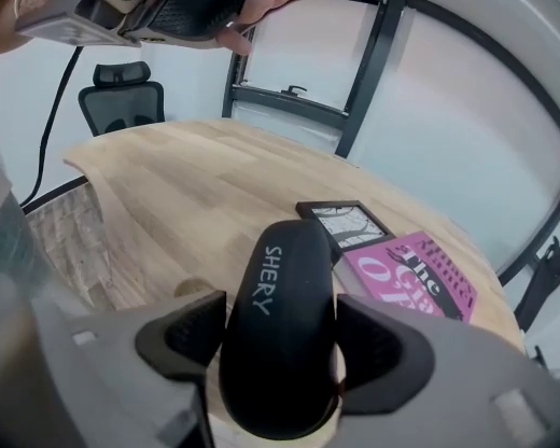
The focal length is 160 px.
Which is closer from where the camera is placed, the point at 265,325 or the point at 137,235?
the point at 265,325

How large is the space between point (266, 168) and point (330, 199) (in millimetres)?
160

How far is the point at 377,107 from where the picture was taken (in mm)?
710

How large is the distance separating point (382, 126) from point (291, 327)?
1.082 m

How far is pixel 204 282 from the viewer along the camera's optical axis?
0.455 feet

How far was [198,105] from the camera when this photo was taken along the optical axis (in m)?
0.879

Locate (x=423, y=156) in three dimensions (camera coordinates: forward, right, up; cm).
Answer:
(72.3, 84.3, 38.0)

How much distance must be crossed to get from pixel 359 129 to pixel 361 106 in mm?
127

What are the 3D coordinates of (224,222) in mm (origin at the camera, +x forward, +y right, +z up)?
(203, -71, 2)

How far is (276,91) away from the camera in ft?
2.963

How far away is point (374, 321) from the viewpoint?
0.219 ft

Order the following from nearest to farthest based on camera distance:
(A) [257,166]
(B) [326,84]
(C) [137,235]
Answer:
(C) [137,235]
(A) [257,166]
(B) [326,84]

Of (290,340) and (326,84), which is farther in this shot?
(326,84)

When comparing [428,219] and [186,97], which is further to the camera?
[186,97]

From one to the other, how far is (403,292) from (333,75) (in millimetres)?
1107

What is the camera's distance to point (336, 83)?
2.398 feet

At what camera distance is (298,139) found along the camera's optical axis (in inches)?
39.96

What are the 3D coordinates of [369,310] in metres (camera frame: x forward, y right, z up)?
(0.074, 0.046, -0.045)

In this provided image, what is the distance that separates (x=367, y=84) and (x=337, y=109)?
22.6 cm

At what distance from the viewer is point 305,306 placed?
88 millimetres

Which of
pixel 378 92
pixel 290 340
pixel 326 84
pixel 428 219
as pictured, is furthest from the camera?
pixel 326 84

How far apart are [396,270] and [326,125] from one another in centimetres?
98.8

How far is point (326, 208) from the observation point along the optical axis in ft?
0.891
